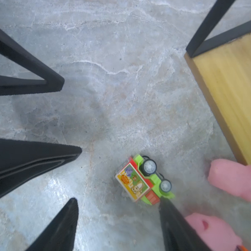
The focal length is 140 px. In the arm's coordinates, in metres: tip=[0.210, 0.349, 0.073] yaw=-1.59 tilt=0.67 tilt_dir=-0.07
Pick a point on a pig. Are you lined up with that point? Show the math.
Pig: at (213, 232)
Going straight down, the gripper lands at: (114, 186)
Gap right in the picture: about 0.089 m
Gap up in the picture: about -0.033 m
Picture right, in the arm's axes = (cos(yaw), sin(yaw)) = (cos(-1.59), sin(-1.59)) = (-0.019, -1.000)
Picture up, in the arm's axes = (-sin(yaw), cos(yaw)) = (1.000, -0.019)
Move = gap right * picture right + gap up * picture up = 0.089 * (-0.019, -1.000) + (-0.033) * (1.000, -0.019) = (-0.035, -0.088) m
New position = tip + move = (0.210, 0.349) + (-0.035, -0.088) = (0.175, 0.261) m
Distance to move = sqrt((-0.035)^2 + (-0.088)^2) = 0.095 m
Lined up (within 0.02 m)? 0.095 >= 0.02, so no
